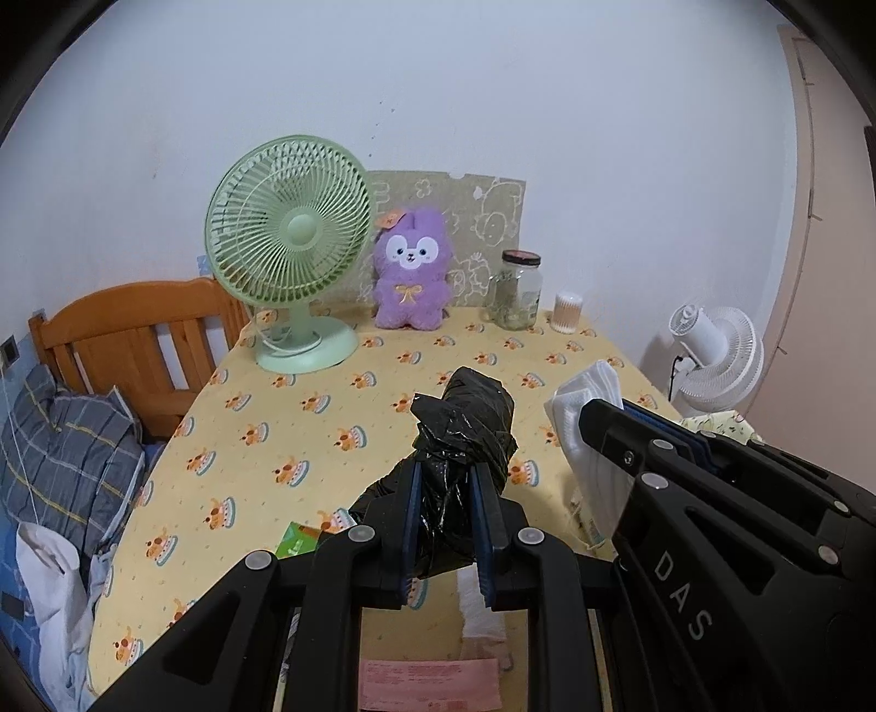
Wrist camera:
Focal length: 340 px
Would an on-camera flash light the green desk fan more strongly than the purple plush toy?
A. no B. yes
Answer: B
Which side edge, right or left, could the green desk fan reach with the shorter sideways trip?
A. right B. left
Answer: B
Would the green desk fan need a longer hook than the purple plush toy to pull it in to the camera?
A. no B. yes
Answer: A
